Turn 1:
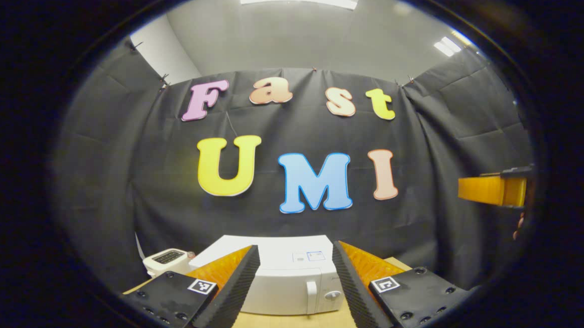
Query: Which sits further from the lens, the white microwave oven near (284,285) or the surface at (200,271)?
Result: the white microwave oven near (284,285)
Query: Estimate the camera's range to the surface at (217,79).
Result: approximately 91.0 cm
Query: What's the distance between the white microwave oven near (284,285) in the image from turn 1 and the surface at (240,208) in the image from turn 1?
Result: approximately 48.0 cm
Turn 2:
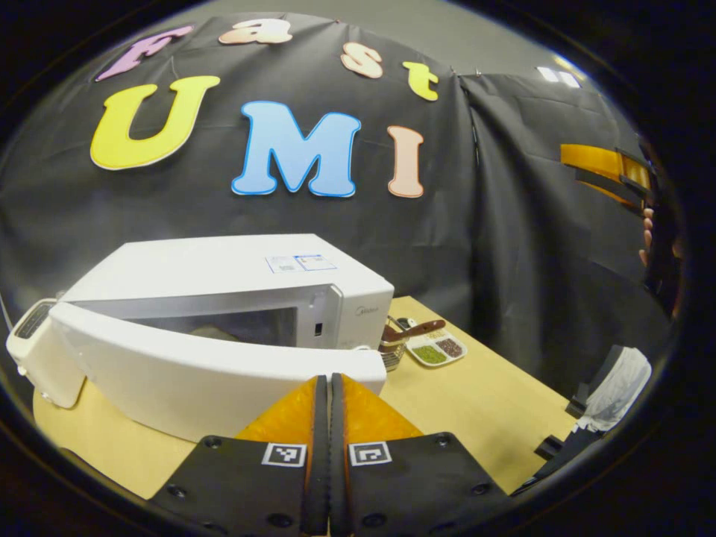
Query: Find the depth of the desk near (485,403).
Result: approximately 39.7 cm
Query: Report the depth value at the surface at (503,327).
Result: approximately 86.8 cm
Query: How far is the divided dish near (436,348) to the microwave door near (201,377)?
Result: approximately 57.8 cm
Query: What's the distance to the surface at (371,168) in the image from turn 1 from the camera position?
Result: approximately 80.4 cm
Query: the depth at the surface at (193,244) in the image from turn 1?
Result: approximately 61.5 cm
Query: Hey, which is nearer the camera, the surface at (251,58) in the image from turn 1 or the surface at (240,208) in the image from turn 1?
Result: the surface at (240,208) in the image from turn 1
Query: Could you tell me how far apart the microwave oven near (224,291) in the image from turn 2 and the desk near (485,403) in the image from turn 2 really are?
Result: approximately 56.3 cm
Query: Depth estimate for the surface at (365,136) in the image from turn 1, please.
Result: approximately 85.5 cm
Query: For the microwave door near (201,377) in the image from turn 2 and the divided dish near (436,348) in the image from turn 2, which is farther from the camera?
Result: the divided dish
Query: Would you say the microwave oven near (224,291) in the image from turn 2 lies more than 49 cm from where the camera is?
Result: nope
